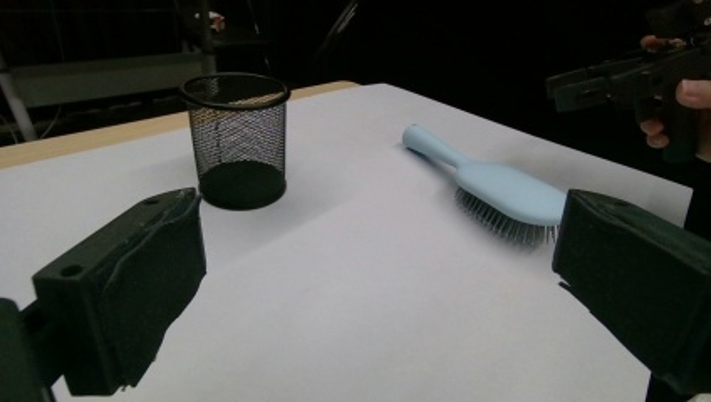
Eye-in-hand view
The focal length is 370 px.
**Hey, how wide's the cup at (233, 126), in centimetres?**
About 7.4 cm.

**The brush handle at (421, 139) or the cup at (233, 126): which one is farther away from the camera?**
The brush handle.

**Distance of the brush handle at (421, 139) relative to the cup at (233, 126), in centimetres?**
About 23.6 cm.

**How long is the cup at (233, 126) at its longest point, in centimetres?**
About 12.6 cm.

